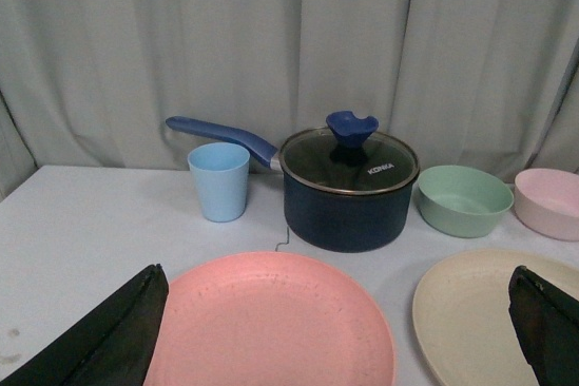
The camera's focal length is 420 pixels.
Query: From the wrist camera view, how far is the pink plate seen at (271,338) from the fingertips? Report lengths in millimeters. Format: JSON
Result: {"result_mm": 320}
